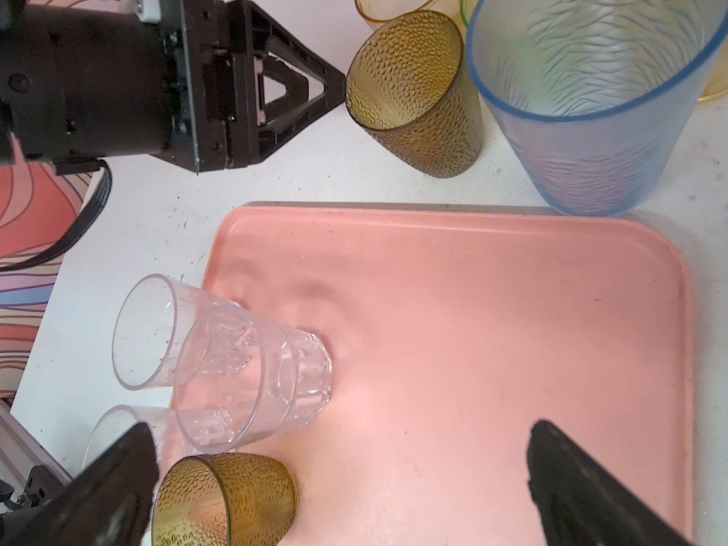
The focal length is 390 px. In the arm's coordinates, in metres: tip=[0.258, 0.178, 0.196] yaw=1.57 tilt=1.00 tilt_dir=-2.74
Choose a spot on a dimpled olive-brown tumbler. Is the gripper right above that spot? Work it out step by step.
Dimpled olive-brown tumbler: at (224, 513)
Spot straight below the gripper: (497, 426)
Gap right in the picture ≈ -0.152 m
Gap up in the picture ≈ -0.047 m
Picture right, in the arm's axes = (cos(yaw), sin(yaw)) = (cos(1.57), sin(1.57)) = (0.001, 1.000)
Picture up, in the arm's axes = (-sin(yaw), cos(yaw)) = (-1.000, 0.001)
Move = gap right * picture right + gap up * picture up = -0.152 * (0.001, 1.000) + (-0.047) * (-1.000, 0.001) = (0.047, -0.152) m
New position = tip + move = (0.258, 0.178) + (0.047, -0.152) = (0.305, 0.026) m
Distance to move = sqrt(0.047^2 + (-0.152)^2) = 0.159 m
Lined up (within 0.02 m)? 0.159 >= 0.02, so no
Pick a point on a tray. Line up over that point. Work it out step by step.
Tray: at (486, 322)
Spot straight below the gripper: (497, 426)
Gap right in the picture ≈ 0.002 m
Gap up in the picture ≈ 0.058 m
Picture right, in the arm's axes = (cos(yaw), sin(yaw)) = (cos(1.57), sin(1.57)) = (0.001, 1.000)
Picture up, in the arm's axes = (-sin(yaw), cos(yaw)) = (-1.000, 0.001)
Move = gap right * picture right + gap up * picture up = 0.002 * (0.001, 1.000) + 0.058 * (-1.000, 0.001) = (-0.058, 0.002) m
New position = tip + move = (0.258, 0.178) + (-0.058, 0.002) = (0.200, 0.180) m
Distance to move = sqrt((-0.058)^2 + 0.002^2) = 0.058 m
Lined up before moving (within 0.02 m)? 0.058 >= 0.02, so no
